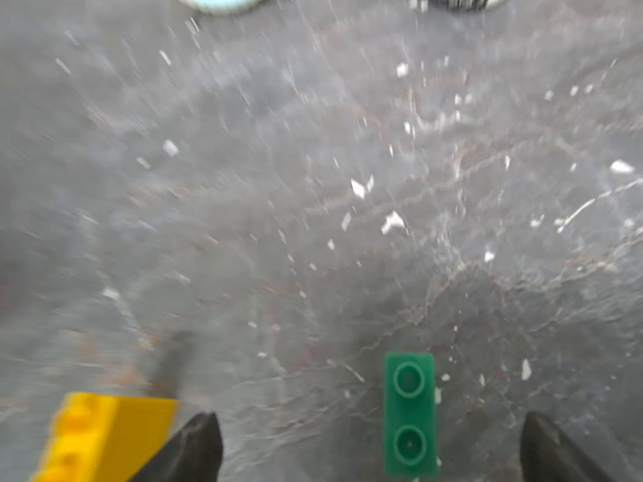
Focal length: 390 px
- Sighting down the gripper, is the small green brick located at column 410, row 415 within 3 cm of that line? (Y/N)
- Y
- What's the depth to the small green brick located at column 410, row 415? Answer in cm. Round it. Use a full sentence.
- The estimated depth of the small green brick located at column 410, row 415 from the camera is 11 cm.
